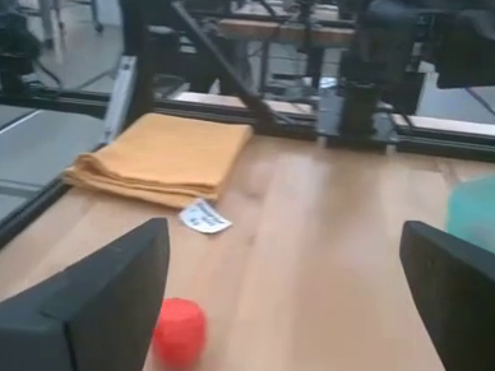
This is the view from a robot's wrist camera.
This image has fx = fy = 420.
### Side offset from my fingertips to the small white tag? Measure in centimeters. No need to be exact. Use signs: + is right.
-6

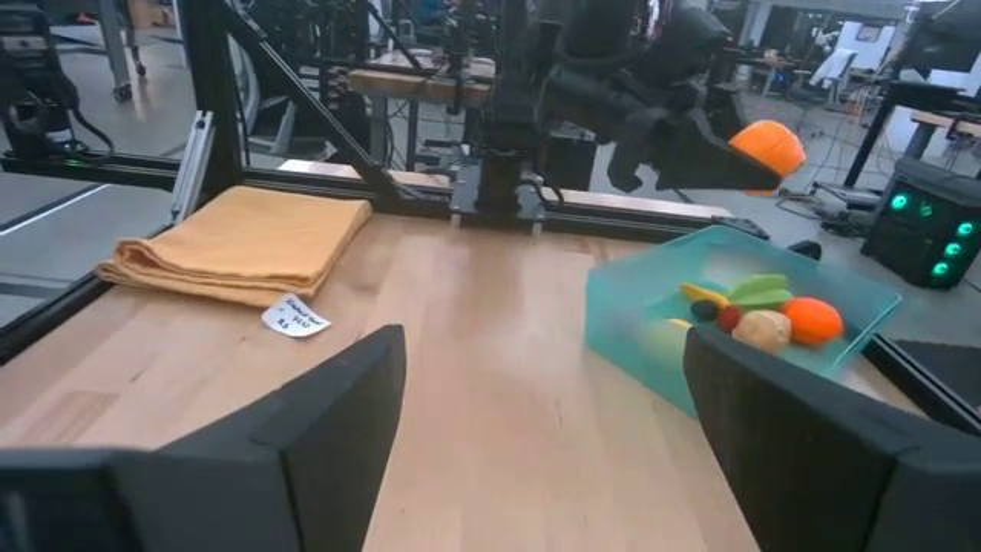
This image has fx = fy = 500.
### Side offset from my fingertips to the small white tag located at x=292, y=319? Measure in centimeters. No need to be exact. Count right as positive.
-18

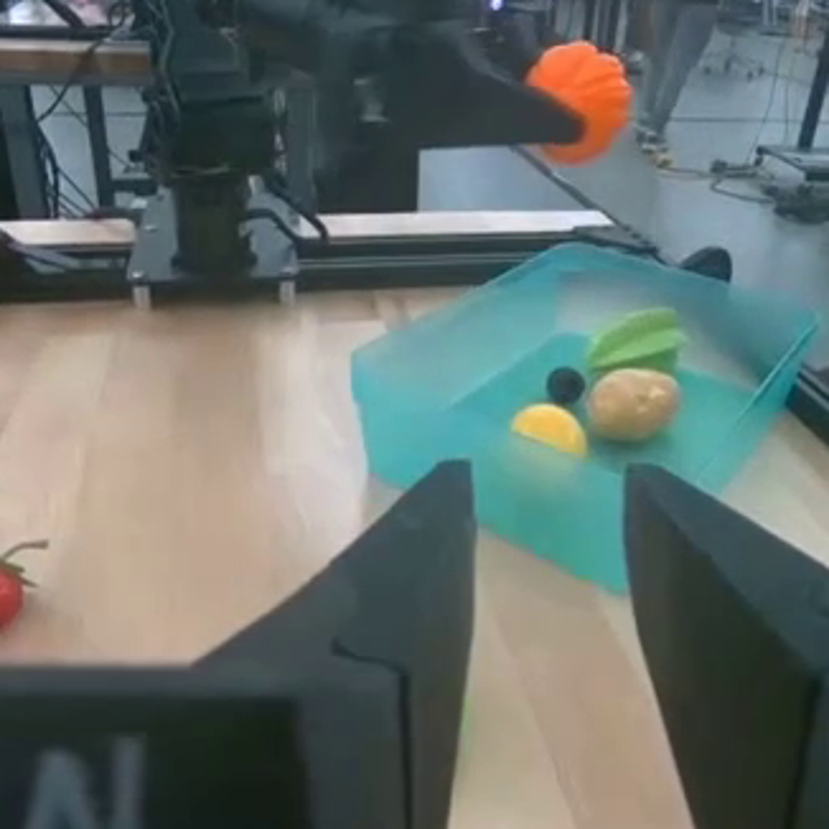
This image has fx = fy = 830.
### Side offset from my fingertips to the orange pumpkin? Measure in centimeters. No need to be exact. Use signs: + is right.
4

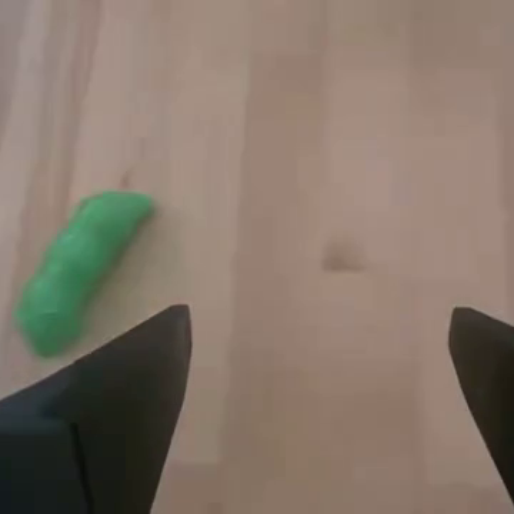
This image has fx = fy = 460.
### Side offset from my fingertips to the green pod? Measure in centimeters. No need to be exact. Count right as positive.
-10

